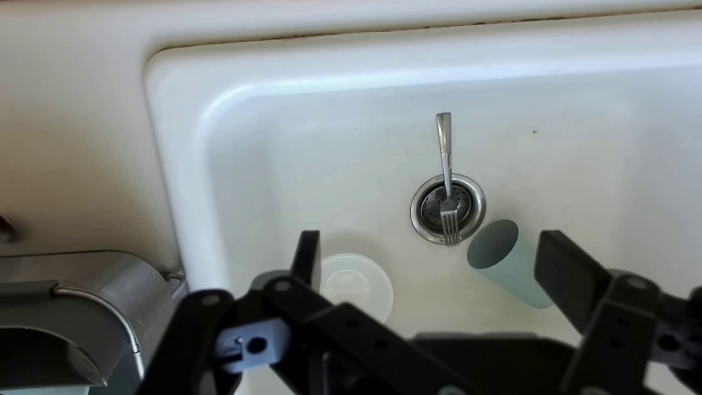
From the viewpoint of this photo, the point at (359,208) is 58.6 cm away.
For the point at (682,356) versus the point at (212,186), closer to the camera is the point at (682,356).
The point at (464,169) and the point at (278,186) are 26.5 cm apart.
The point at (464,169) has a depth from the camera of 57.0 cm.
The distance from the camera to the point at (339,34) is 35.7 cm.
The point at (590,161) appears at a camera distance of 56.0 cm.
